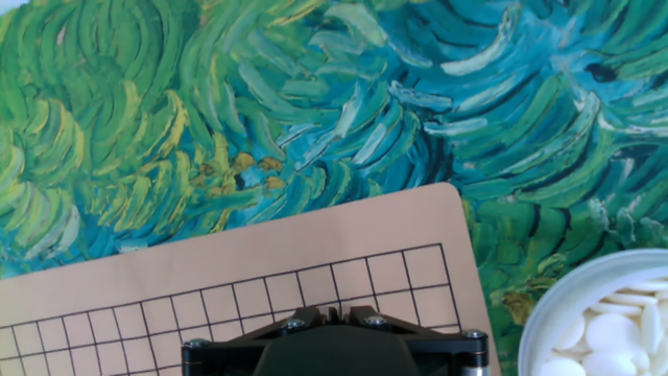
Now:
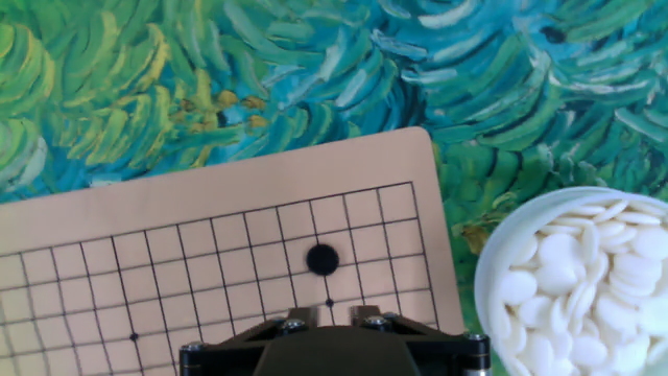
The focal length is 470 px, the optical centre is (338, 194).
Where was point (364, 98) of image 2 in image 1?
[385, 154]
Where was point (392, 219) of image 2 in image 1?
[421, 285]
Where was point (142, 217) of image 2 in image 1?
[168, 282]
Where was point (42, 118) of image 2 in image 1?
[74, 187]
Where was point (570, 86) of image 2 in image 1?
[626, 129]
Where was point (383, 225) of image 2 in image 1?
[411, 291]
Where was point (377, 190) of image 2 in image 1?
[402, 253]
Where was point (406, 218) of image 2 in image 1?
[436, 284]
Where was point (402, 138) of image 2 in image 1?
[428, 195]
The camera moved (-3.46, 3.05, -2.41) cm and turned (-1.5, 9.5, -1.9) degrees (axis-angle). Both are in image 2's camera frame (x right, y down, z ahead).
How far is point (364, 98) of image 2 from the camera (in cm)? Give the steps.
Same point in image 1: (385, 154)
Lens distortion: small
Without the rotation = (385, 154) rotated by (1.5, -9.5, 1.9) degrees = (308, 142)
Disparity in x = 308 - 364 = -56 px
Pixels from centre = 308 - 338 = -30 px
Depth = (focal length * move right - pixels from centre * move ahead) / disparity = (470 * (-3.46) - (-30) * (-2.41)) / (-56) = (-1626.2 - 72.3) / (-56) = -1698.5 / (-56) = 30.3 cm
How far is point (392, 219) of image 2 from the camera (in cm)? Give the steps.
Same point in image 1: (421, 285)
Lens distortion: small
Without the rotation = (421, 285) rotated by (1.5, -9.5, 1.9) degrees = (339, 272)
Disparity in x = 339 - 392 = -53 px
Pixels from centre = 339 - 338 = 1 px
Depth = (focal length * move right - pixels from centre * move ahead) / disparity = (470 * (-3.46) - 1 * (-2.41)) / (-53) = (-1626.2 - (-2.41)) / (-53) = -1623.79 / (-53) = 30.6 cm
